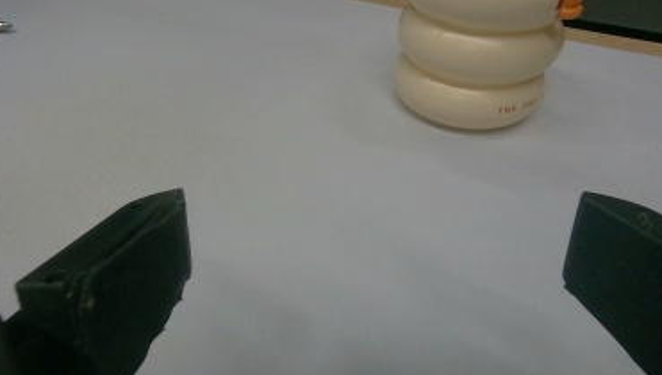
point x=195, y=352 camera depth:
5.9 inches
the cream holder at x=477, y=50 to point x=529, y=54 dist:
1.2 inches
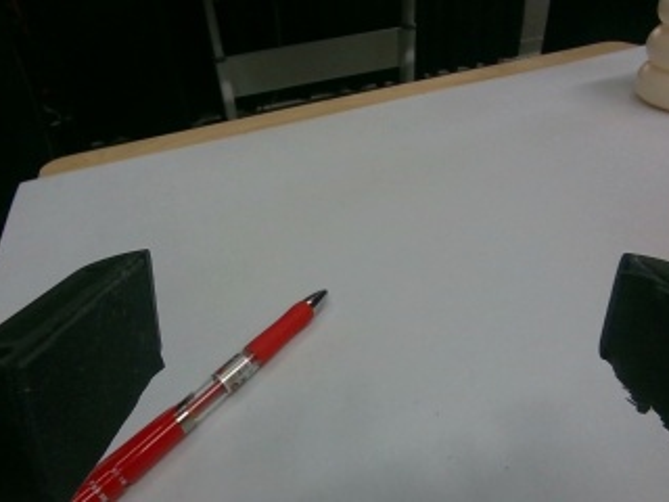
point x=15, y=185 camera depth:
48.8 inches
the red pen at x=208, y=402 to point x=465, y=53 dist:
107.1 inches
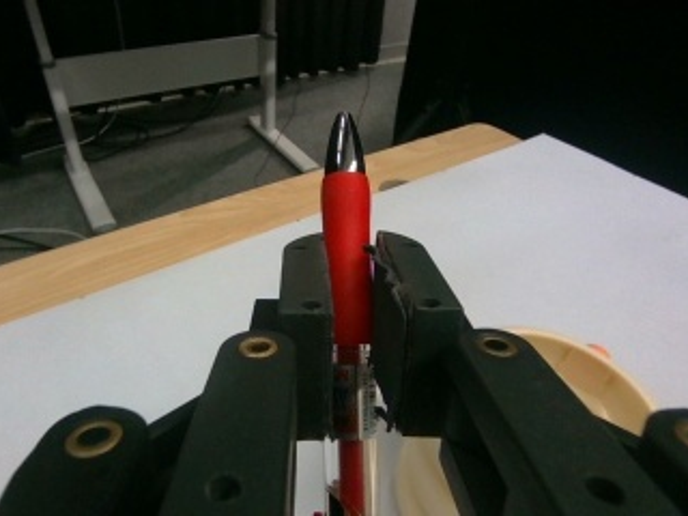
the pen at x=347, y=244 camera depth:
4.0 inches
point x=639, y=145 to the pen at x=347, y=244 dist:
45.4 inches
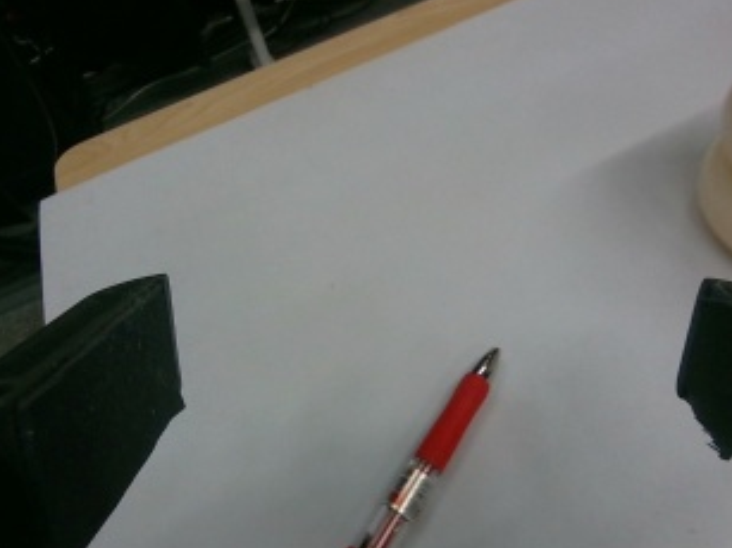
the red pen at x=454, y=425 camera depth:
7.4 inches
the red pen at x=454, y=425 to point x=542, y=339 dist:
2.2 inches
